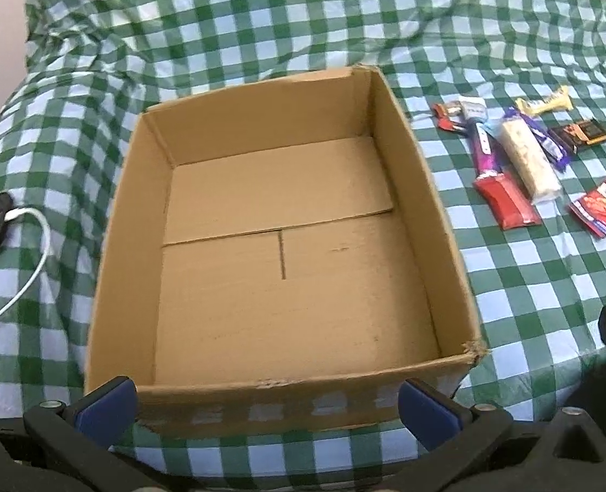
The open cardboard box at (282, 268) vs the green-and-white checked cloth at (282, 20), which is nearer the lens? Pretty sure it's the open cardboard box.
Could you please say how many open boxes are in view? One box
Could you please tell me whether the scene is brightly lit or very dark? Brightly lit
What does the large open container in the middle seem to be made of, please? It seems to be made of brown cardboard.
